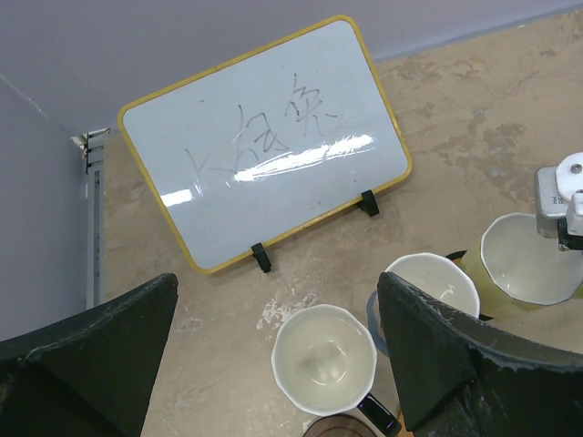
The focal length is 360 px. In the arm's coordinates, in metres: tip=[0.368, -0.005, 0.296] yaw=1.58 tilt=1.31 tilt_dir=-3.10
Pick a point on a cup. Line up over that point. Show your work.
Cup: at (519, 259)
Where the gripper would land: (319, 357)
Gap right in the image ≈ 0.201 m
Gap up in the image ≈ 0.077 m
Image right, in the arm's axes = (cos(yaw), sin(yaw)) = (cos(1.58), sin(1.58)) = (-0.009, 1.000)
Image up, in the arm's axes = (-sin(yaw), cos(yaw)) = (-1.000, -0.009)
Move = gap right × image right + gap up × image up = 0.201 × (-0.009, 1.000) + 0.077 × (-1.000, -0.009) = (-0.079, 0.200) m
New position = tip + move = (0.368, -0.005) + (-0.079, 0.200) = (0.289, 0.195) m
Distance to move = √((-0.079)² + 0.200²) = 0.215 m
Lined up already (within 0.02 m)? 0.215 ≥ 0.02, so no
